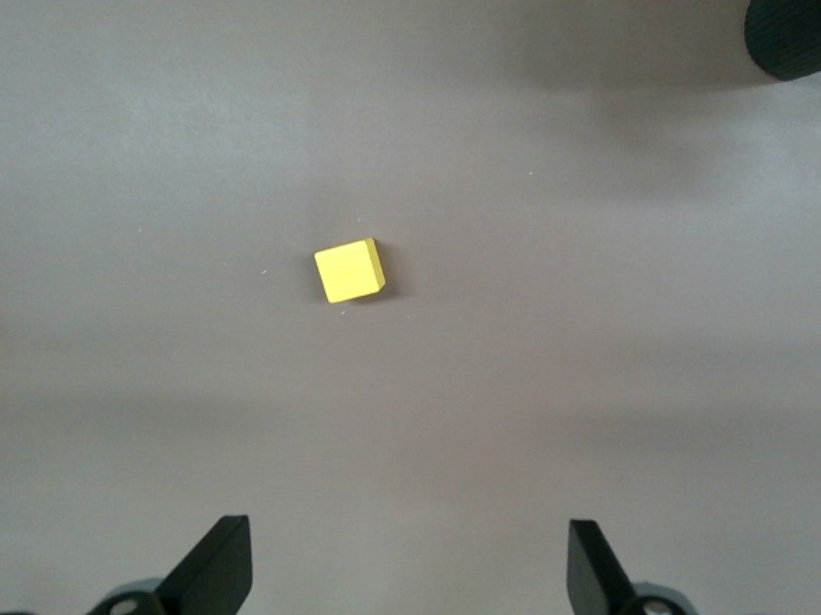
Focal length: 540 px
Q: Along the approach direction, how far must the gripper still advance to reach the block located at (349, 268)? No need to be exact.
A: Something like 34 centimetres.
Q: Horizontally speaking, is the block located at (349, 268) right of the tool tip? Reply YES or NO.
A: NO
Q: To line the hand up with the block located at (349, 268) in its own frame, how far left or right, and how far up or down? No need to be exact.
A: Move 8 centimetres to the left and 8 centimetres up.
